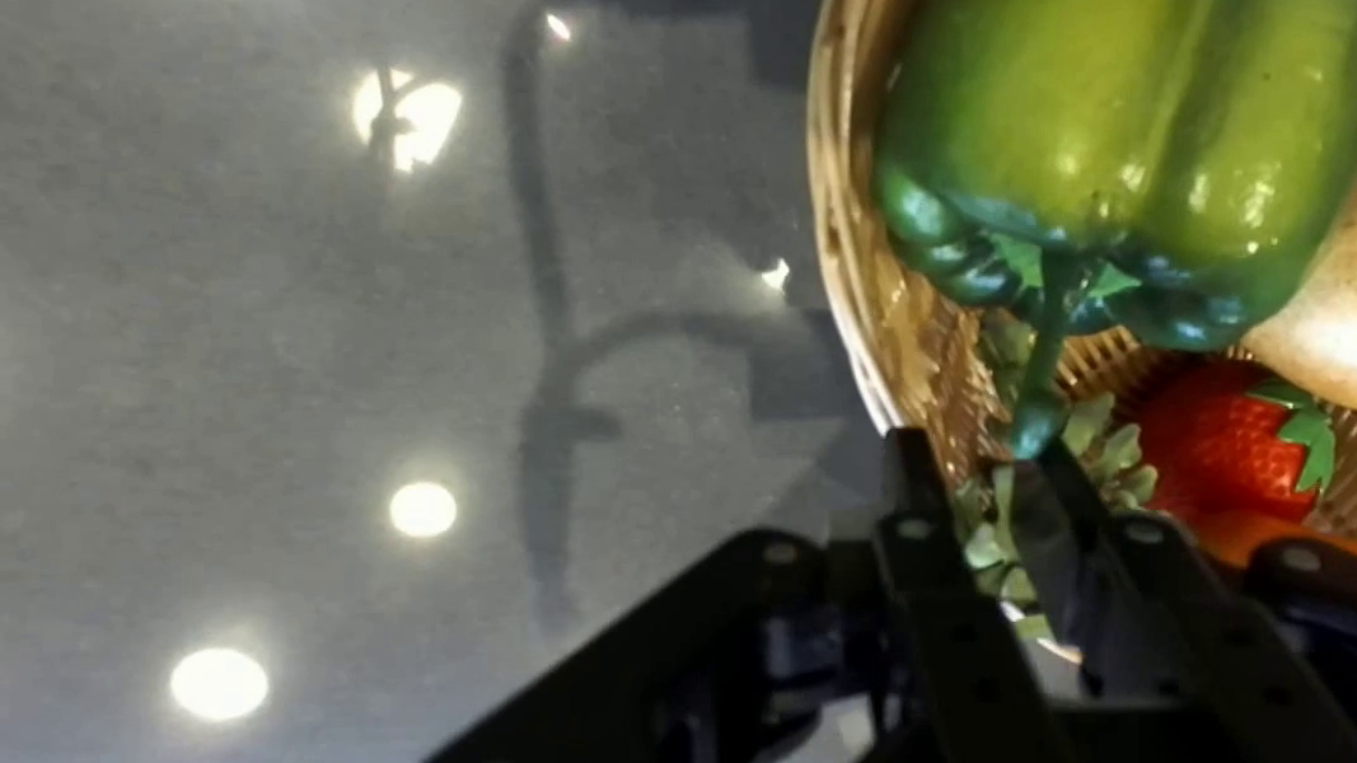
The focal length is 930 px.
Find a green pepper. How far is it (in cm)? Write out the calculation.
Location: (1131, 131)
Edges: (878, 197), (1344, 197)
Apparent size = 1344 - 878 = 466 px
Real size ~ 7.4 cm
Distance from the camera = focal length * real size / apparent size = 930 * 7.4 / 466 = 14.8 cm
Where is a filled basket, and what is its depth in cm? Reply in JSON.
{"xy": [832, 196], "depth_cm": 16.2}
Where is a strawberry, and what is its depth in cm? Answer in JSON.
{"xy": [1220, 441], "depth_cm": 22.5}
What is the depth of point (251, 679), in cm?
25.1
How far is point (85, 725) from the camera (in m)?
0.248
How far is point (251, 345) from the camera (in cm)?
21.2
